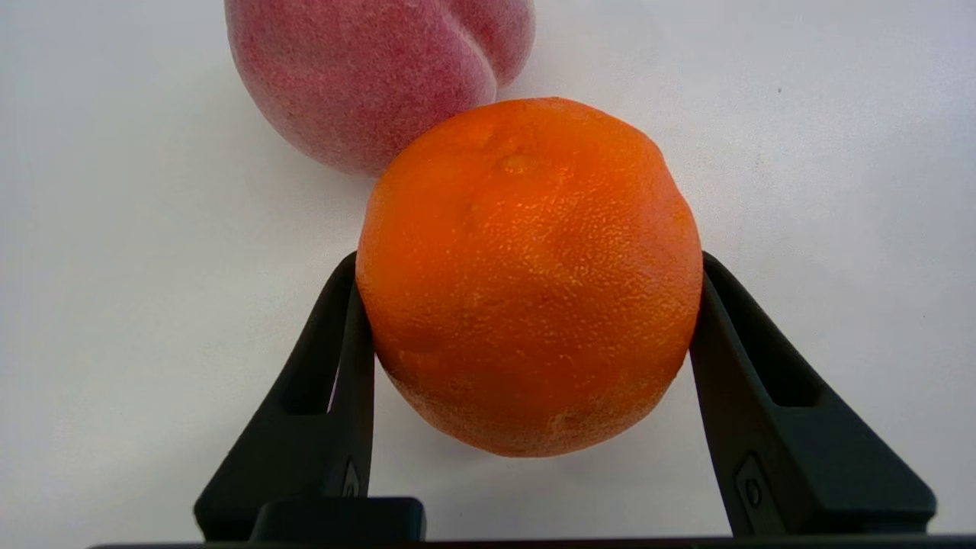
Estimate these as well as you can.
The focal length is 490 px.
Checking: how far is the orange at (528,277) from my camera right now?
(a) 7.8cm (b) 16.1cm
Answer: a
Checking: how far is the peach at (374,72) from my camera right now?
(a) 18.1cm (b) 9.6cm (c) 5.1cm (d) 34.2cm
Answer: b
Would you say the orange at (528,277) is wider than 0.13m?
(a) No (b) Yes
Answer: a
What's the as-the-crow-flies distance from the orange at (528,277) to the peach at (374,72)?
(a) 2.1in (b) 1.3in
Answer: a
